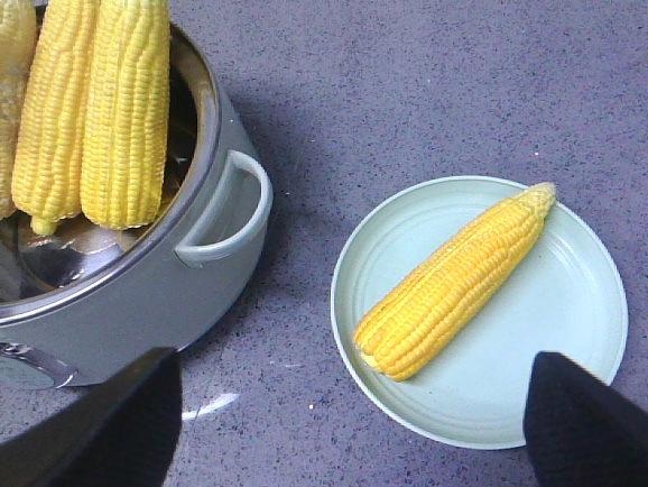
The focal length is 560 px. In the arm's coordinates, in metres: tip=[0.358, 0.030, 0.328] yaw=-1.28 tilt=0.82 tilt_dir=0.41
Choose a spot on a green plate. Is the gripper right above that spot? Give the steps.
Green plate: at (562, 302)
Spot straight below the gripper: (397, 478)
Gap right in the image ≈ 0.115 m
Gap up in the image ≈ 0.114 m
Image right, in the arm's axes = (cos(yaw), sin(yaw)) = (cos(-1.28), sin(-1.28)) = (0.287, -0.958)
Image up, in the arm's axes = (-sin(yaw), cos(yaw)) = (0.958, 0.287)
Move = gap right · image right + gap up · image up = 0.115 · (0.287, -0.958) + 0.114 · (0.958, 0.287) = (0.142, -0.077) m
Target = tip + move = (0.358, 0.030) + (0.142, -0.077) = (0.500, -0.047) m
Distance to move = √(0.142² + (-0.077)²) = 0.162 m
Lined up (within 0.02 m)? 0.162 ≥ 0.02, so no
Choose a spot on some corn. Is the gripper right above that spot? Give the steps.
Corn: at (409, 325)
Spot straight below the gripper: (397, 478)
Gap right in the image ≈ 0.010 m
Gap up in the image ≈ 0.086 m
Image right, in the arm's axes = (cos(yaw), sin(yaw)) = (cos(-1.28), sin(-1.28)) = (0.287, -0.958)
Image up, in the arm's axes = (-sin(yaw), cos(yaw)) = (0.958, 0.287)
Move = gap right · image right + gap up · image up = 0.010 · (0.287, -0.958) + 0.086 · (0.958, 0.287) = (0.085, 0.015) m
Target = tip + move = (0.358, 0.030) + (0.085, 0.015) = (0.443, 0.045) m
Distance to move = √(0.085² + 0.015²) = 0.086 m
Lined up (within 0.02 m)? 0.086 ≥ 0.02, so no
